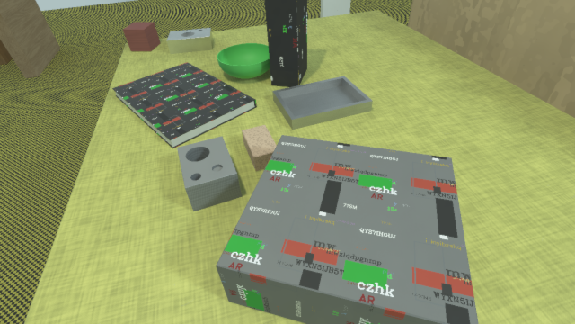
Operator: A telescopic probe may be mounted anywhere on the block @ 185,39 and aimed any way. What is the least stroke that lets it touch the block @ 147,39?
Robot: 1.3 in
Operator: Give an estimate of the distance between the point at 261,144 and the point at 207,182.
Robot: 3.3 in
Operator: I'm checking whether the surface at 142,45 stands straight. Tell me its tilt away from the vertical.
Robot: 0°
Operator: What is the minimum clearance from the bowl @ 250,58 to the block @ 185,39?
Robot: 3.9 in
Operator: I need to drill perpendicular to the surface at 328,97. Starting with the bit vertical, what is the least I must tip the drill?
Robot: 0°
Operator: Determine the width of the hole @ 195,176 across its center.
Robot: 0.4 in
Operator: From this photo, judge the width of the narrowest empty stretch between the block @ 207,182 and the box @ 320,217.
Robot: 1.3 in
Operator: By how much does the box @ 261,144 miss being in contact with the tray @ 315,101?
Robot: 1.5 in
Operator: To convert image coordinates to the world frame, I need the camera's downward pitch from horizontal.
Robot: 41°
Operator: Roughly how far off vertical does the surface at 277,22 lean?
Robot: 0°
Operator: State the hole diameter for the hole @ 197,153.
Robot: 1.0 in
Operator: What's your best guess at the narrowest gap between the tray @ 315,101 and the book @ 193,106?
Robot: 1.1 in
